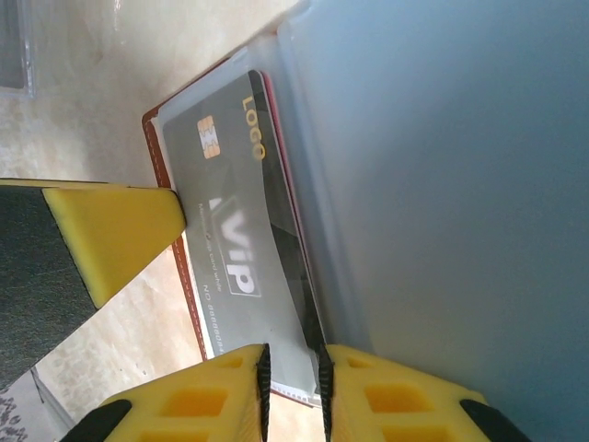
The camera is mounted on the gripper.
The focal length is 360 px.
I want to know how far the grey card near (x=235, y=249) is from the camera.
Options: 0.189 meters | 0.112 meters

0.112 meters

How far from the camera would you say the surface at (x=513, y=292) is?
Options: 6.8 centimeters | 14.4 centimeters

6.8 centimeters

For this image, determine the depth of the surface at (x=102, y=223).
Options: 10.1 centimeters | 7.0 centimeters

10.1 centimeters

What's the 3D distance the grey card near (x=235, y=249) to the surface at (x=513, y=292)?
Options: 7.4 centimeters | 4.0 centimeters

7.4 centimeters

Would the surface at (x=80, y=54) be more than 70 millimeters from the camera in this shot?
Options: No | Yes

Yes

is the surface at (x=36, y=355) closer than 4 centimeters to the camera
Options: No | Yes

No

